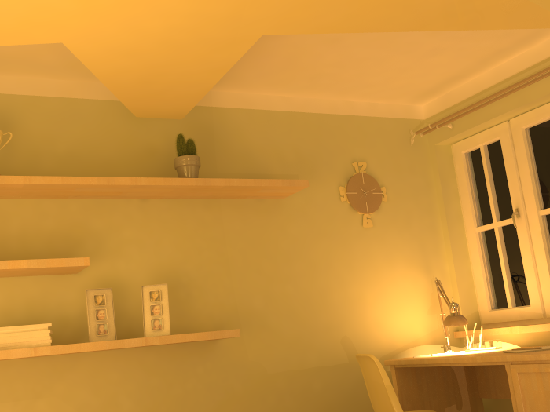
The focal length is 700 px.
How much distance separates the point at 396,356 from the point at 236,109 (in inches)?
71.4

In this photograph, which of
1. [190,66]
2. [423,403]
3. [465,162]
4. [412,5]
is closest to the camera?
[412,5]

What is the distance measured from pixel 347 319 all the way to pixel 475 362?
3.02ft

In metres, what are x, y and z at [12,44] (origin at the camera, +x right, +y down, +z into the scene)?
(-1.05, -0.65, 2.73)

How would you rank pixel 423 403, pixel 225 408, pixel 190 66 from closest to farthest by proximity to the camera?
1. pixel 190 66
2. pixel 225 408
3. pixel 423 403

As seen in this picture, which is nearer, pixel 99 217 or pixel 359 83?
pixel 99 217

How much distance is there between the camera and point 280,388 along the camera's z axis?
395 centimetres

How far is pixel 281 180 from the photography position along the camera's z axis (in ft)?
12.8

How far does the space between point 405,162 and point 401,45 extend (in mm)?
1093

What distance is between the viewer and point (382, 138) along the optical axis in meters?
4.70

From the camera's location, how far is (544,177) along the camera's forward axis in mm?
4216

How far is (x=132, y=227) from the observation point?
375 centimetres

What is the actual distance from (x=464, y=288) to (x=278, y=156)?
60.7 inches

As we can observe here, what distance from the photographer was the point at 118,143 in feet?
12.5

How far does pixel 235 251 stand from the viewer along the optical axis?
158 inches

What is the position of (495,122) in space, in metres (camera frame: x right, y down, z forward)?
(1.38, -0.53, 4.44)

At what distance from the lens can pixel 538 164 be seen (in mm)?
4253

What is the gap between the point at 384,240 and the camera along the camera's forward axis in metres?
4.52

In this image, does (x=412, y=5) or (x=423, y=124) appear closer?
(x=412, y=5)

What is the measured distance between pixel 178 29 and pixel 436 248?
2613mm

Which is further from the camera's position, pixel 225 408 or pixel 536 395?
pixel 225 408

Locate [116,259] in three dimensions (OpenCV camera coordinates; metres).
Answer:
(-0.84, 0.28, 3.67)

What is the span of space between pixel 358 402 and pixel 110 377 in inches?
59.4
